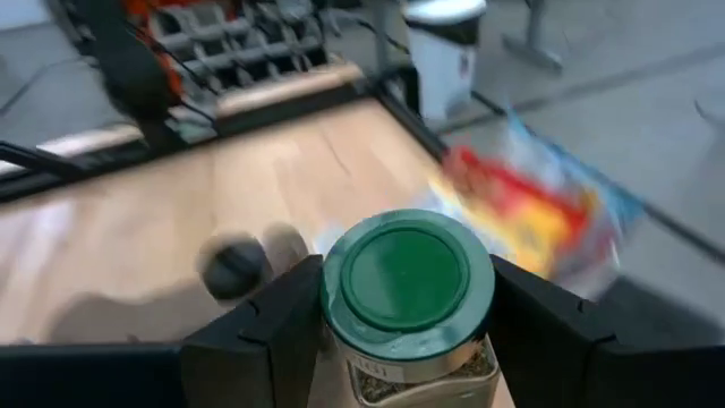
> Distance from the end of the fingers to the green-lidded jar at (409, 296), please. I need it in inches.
Around 0.8 in, I'd say.
